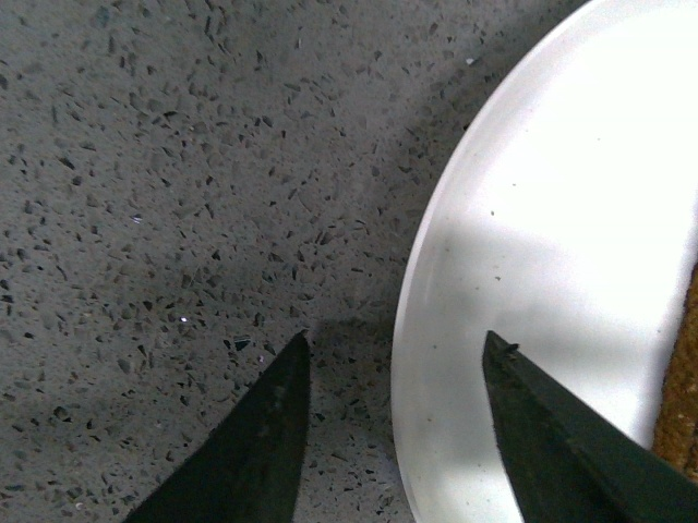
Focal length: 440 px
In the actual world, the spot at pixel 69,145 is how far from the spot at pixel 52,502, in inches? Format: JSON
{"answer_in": 3.0}
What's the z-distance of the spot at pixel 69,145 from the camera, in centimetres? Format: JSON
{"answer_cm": 8.8}
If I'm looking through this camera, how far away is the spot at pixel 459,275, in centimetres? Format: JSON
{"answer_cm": 10.4}
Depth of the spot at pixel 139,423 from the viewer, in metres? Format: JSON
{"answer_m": 0.095}
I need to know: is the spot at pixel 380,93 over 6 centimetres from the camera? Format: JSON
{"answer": true}
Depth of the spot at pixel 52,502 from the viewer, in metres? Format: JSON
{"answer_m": 0.093}
